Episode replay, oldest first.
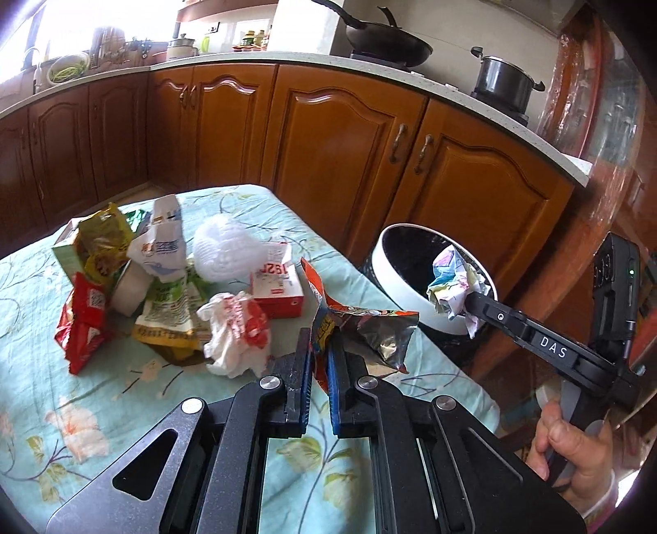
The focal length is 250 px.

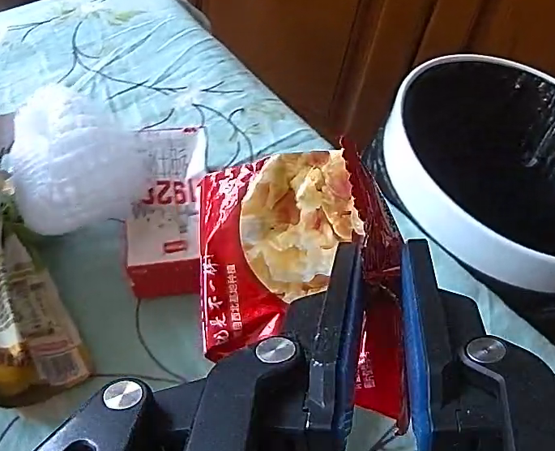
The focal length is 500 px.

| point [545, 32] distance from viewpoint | 54 cm. |
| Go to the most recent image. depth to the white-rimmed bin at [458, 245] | 26 cm. |
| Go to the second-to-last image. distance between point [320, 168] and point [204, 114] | 56 cm. |
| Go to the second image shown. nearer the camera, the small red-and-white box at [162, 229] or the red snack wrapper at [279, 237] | The red snack wrapper. |
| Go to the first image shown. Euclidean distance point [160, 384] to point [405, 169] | 66 cm. |
